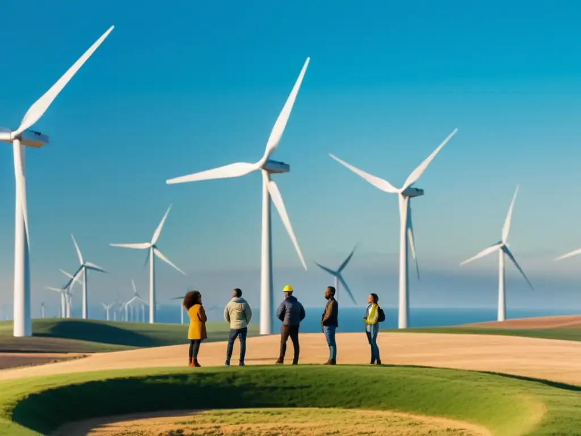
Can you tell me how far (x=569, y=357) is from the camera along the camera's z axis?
3972 centimetres

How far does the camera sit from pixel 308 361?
35125 millimetres

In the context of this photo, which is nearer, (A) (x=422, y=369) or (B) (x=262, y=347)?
(A) (x=422, y=369)

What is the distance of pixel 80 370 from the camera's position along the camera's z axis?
114 ft

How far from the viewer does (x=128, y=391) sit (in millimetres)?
25094

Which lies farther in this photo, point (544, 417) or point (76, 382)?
point (76, 382)

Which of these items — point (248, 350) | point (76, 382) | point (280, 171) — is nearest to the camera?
point (76, 382)

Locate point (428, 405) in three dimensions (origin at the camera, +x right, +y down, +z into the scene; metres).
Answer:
(4.18, 5.65, 24.56)

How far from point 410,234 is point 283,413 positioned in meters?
52.4

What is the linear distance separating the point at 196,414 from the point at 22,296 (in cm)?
4457

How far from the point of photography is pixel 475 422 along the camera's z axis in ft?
75.0

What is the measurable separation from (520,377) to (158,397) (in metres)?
12.6

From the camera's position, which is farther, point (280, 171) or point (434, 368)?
point (280, 171)

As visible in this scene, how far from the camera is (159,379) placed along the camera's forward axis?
25.6m

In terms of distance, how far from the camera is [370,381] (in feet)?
84.6

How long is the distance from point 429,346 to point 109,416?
25741mm

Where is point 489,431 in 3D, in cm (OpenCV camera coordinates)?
(530, 568, 2167)

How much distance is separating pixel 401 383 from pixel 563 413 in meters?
6.74

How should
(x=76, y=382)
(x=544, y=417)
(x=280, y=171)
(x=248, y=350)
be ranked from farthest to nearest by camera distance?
(x=280, y=171)
(x=248, y=350)
(x=76, y=382)
(x=544, y=417)

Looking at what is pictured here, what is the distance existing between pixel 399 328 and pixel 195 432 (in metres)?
50.4

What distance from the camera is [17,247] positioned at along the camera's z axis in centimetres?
6316

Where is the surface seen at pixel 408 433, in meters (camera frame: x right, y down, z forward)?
(3.08, 5.63, 21.27)

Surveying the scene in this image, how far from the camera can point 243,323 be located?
27.5 metres
